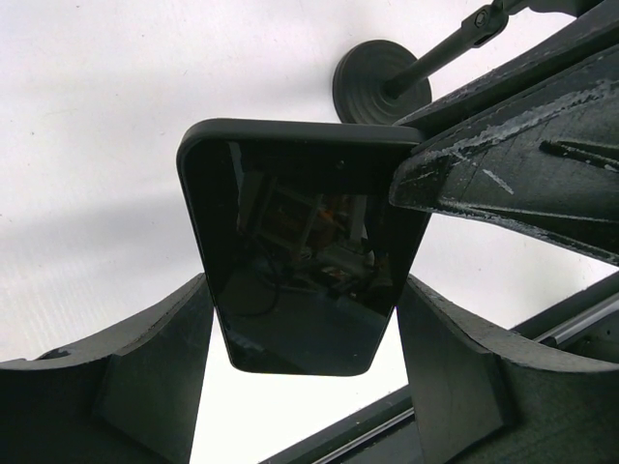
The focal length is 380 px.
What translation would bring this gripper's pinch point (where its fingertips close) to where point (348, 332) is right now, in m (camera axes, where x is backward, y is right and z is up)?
(-0.007, 0.017, -0.022)

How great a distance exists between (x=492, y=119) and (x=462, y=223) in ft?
1.21

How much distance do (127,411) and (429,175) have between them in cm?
8.4

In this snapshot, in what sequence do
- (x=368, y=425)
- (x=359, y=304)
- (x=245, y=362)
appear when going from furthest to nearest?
(x=368, y=425)
(x=245, y=362)
(x=359, y=304)

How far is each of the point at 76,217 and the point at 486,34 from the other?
0.33 meters

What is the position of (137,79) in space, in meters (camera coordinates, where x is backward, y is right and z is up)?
(-0.311, -0.144, 0.131)

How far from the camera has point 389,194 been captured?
10.3 cm

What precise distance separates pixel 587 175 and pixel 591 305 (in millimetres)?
541

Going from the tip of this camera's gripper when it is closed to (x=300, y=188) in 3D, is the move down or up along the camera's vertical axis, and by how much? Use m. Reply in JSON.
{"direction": "up", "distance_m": 0.031}

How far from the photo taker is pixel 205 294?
13.0cm

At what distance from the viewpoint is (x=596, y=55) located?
0.08 metres

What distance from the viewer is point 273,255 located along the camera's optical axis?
122mm

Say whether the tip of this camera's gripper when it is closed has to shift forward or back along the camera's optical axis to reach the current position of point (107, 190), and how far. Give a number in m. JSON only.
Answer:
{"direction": "forward", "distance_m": 0.151}

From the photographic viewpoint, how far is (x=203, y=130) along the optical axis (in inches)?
3.55

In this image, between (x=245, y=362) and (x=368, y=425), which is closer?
(x=245, y=362)

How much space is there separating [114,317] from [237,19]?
280mm

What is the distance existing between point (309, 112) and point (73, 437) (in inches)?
13.45

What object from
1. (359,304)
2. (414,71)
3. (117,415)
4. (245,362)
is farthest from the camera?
(414,71)

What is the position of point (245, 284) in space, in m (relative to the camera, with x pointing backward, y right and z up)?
(-0.134, -0.023, -0.016)

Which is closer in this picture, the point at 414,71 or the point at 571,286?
the point at 414,71

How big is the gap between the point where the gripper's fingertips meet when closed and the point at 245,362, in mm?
59

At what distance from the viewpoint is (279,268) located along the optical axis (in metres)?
0.13

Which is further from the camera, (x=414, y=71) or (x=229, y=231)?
(x=414, y=71)

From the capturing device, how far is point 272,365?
0.591ft

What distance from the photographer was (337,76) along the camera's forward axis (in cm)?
37.0

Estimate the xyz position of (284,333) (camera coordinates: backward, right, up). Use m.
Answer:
(-0.158, -0.011, -0.039)

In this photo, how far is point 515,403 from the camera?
0.06m
